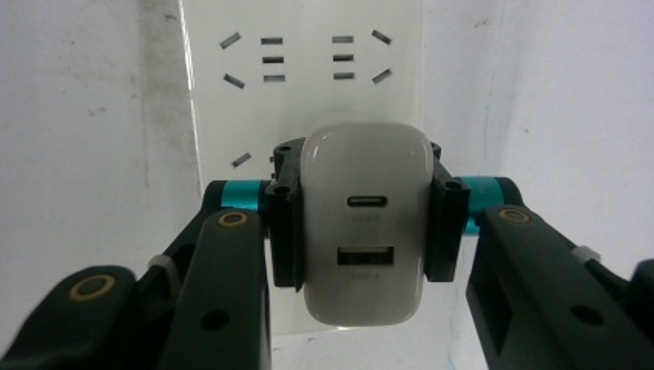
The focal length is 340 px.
Work out which of pixel (458, 219) and pixel (77, 34) is closer to the camera. Reply in plain English.
Answer: Should be pixel (458, 219).
Quick one: depth of pixel (318, 327)? Reply in plain English.
Answer: It's 13 cm away.
Estimate the real-world distance between pixel (333, 293) and pixel (458, 219). Reply in plain English.
Answer: The distance is about 4 cm.
Find out if pixel (370, 276) is farther than 5 cm from the camera
Answer: Yes.
What's the depth to pixel (333, 293)? Reply in plain English.
Answer: I'd say 9 cm.
Depth to pixel (498, 284), please. Reply in plain English.
Answer: That's 7 cm.
